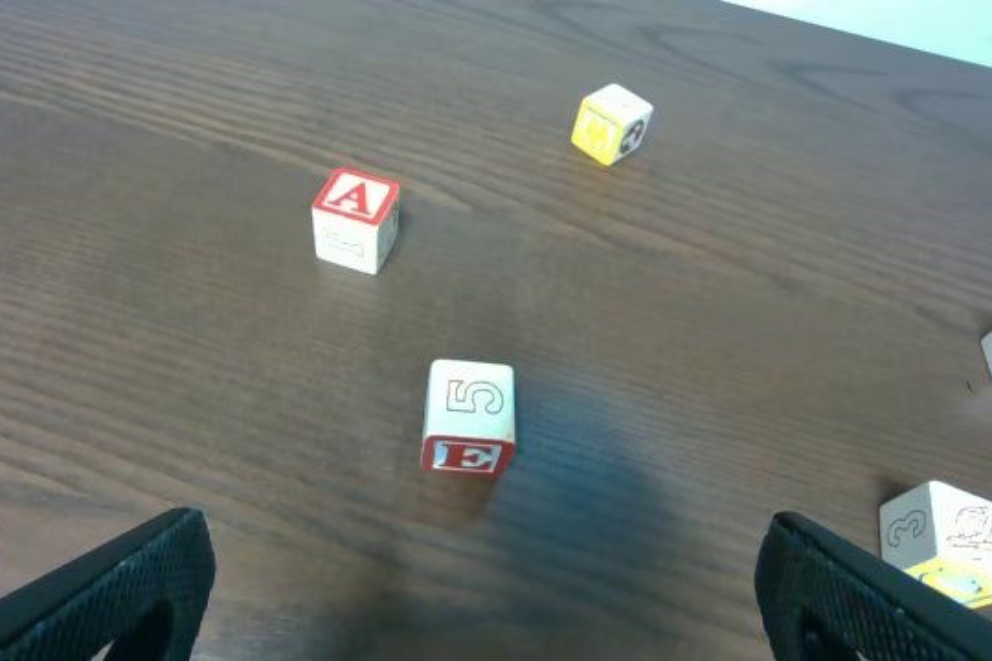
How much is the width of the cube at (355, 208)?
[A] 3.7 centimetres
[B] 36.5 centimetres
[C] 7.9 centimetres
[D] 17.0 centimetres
A
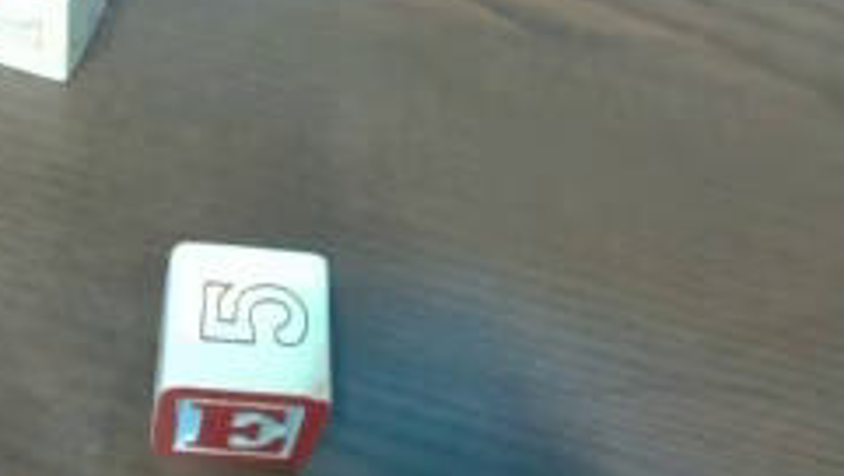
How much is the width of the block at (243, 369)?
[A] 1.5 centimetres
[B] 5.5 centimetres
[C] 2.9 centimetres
C
